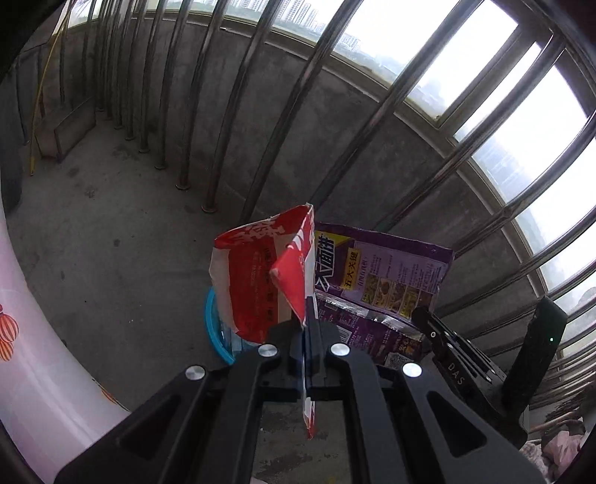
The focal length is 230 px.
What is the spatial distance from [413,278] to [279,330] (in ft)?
0.607

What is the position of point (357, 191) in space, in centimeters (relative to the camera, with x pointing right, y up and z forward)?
(15.6, 16.1, 58.4)

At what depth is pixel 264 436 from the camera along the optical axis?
0.461 meters

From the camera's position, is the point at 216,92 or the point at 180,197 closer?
the point at 216,92

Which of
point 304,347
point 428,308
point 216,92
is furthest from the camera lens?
point 216,92

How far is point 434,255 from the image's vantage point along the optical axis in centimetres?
21.3

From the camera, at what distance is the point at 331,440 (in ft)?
1.704

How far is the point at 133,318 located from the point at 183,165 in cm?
50.1

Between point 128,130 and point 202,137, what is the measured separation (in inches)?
16.50

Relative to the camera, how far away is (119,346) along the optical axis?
1.368 feet

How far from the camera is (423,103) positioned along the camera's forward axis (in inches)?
15.52

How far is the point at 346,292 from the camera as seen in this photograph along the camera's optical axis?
0.865ft

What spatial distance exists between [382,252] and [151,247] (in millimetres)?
637

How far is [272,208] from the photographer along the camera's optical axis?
0.778 m

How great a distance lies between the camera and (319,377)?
0.233 feet

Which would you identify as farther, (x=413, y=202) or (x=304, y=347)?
(x=413, y=202)

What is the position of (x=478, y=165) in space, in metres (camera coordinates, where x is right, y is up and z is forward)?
(0.418, 0.201, 0.388)

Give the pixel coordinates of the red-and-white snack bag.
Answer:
(257, 275)

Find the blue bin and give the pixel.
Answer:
(214, 328)
